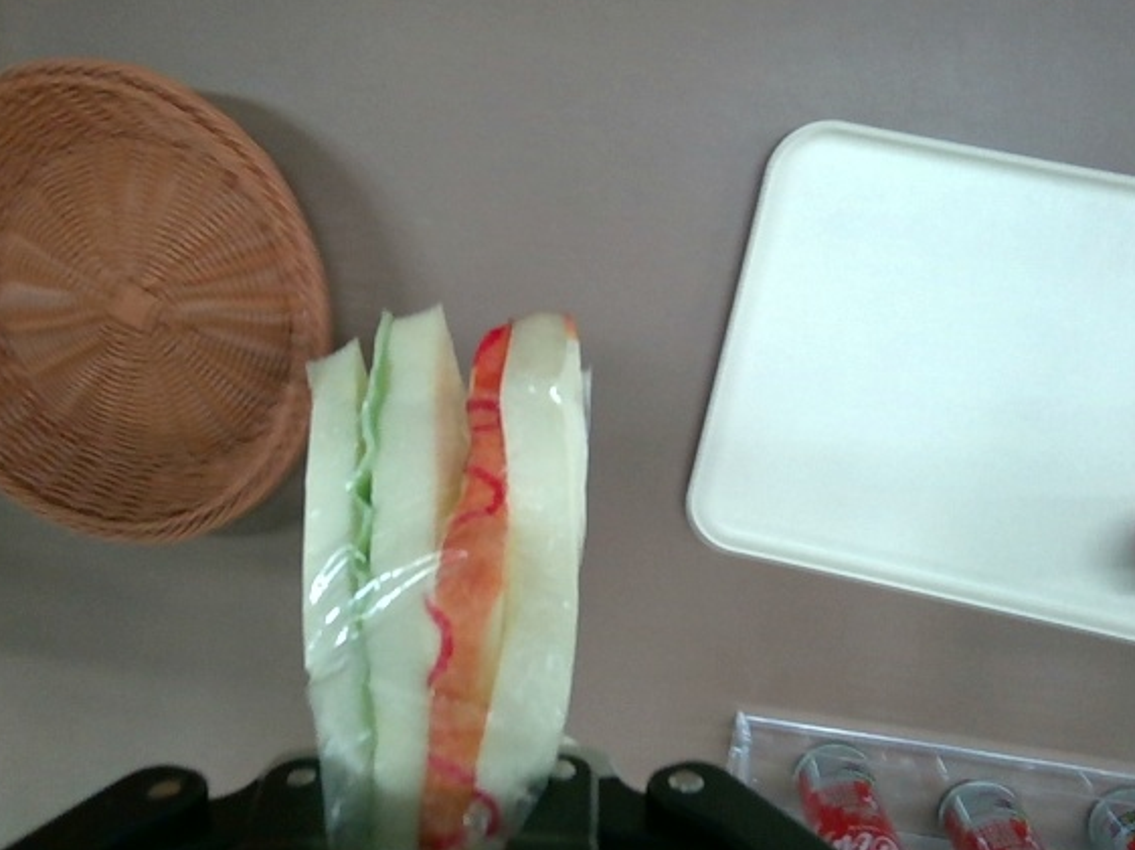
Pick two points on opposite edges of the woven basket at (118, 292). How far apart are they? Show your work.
Physical span: about 28.8 cm
Edge pixels: (119, 65), (119, 537)
Span in the image = 537 - 65 = 472 px
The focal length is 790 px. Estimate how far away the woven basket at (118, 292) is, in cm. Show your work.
Depth = focal length * physical span / span in the image = 790 * 28.8 / 472 = 48.2 cm
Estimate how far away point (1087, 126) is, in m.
0.43
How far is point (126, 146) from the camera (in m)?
0.49
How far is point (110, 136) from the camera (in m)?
0.48
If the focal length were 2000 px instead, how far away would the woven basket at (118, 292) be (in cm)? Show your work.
Depth = focal length * physical span / span in the image = 2000 * 28.8 / 472 = 122.0 cm
